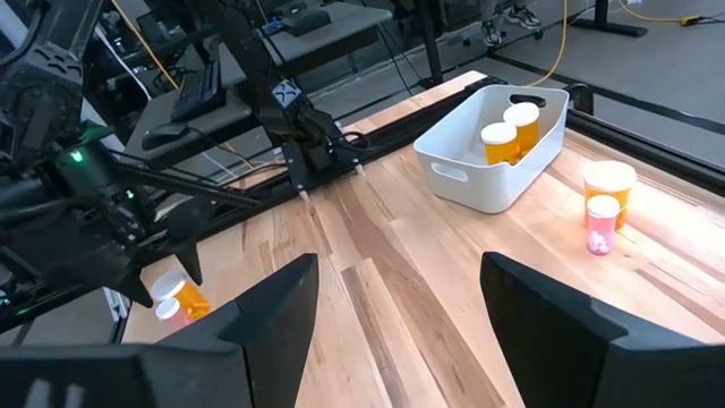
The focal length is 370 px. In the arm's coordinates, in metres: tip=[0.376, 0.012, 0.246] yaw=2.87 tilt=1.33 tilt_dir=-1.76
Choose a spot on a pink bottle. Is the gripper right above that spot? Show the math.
Pink bottle: pixel (603, 204)
Where the gripper would land: below the image
Offset right in the image ≈ 0.166 m
Offset up in the image ≈ 0.212 m
Image right, in the arm's axes = (cos(yaw), sin(yaw)) = (cos(2.87), sin(2.87)) = (-0.963, 0.268)
Image up, in the arm's axes = (-sin(yaw), cos(yaw)) = (-0.268, -0.963)
Move = offset right * image right + offset up * image up = 0.166 * (-0.963, 0.268) + 0.212 * (-0.268, -0.963) = (-0.217, -0.160) m
Goal = tip + move = (0.376, 0.012) + (-0.217, -0.160) = (0.159, -0.148) m
Distance to move = sqrt((-0.217)^2 + (-0.160)^2) = 0.270 m
Lined up (within 0.02 m)? 0.270 >= 0.02, so no
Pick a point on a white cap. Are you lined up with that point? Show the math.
White cap: pixel (500, 132)
Where the gripper would land: below the image
Offset right in the image ≈ 0.117 m
Offset up in the image ≈ 0.385 m
Image right, in the arm's axes = (cos(yaw), sin(yaw)) = (cos(2.87), sin(2.87)) = (-0.963, 0.268)
Image up, in the arm's axes = (-sin(yaw), cos(yaw)) = (-0.268, -0.963)
Move = offset right * image right + offset up * image up = 0.117 * (-0.963, 0.268) + 0.385 * (-0.268, -0.963) = (-0.216, -0.339) m
Goal = tip + move = (0.376, 0.012) + (-0.216, -0.339) = (0.160, -0.327) m
Distance to move = sqrt((-0.216)^2 + (-0.339)^2) = 0.402 m
Lined up (within 0.02 m)? 0.402 >= 0.02, so no
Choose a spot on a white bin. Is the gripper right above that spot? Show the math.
White bin: pixel (484, 186)
Where the gripper would land: below the image
Offset right in the image ≈ 0.071 m
Offset up in the image ≈ 0.299 m
Image right, in the arm's axes = (cos(yaw), sin(yaw)) = (cos(2.87), sin(2.87)) = (-0.963, 0.268)
Image up, in the arm's axes = (-sin(yaw), cos(yaw)) = (-0.268, -0.963)
Move = offset right * image right + offset up * image up = 0.071 * (-0.963, 0.268) + 0.299 * (-0.268, -0.963) = (-0.149, -0.269) m
Goal = tip + move = (0.376, 0.012) + (-0.149, -0.269) = (0.227, -0.257) m
Distance to move = sqrt((-0.149)^2 + (-0.269)^2) = 0.308 m
Lined up (within 0.02 m)? 0.308 >= 0.02, so no
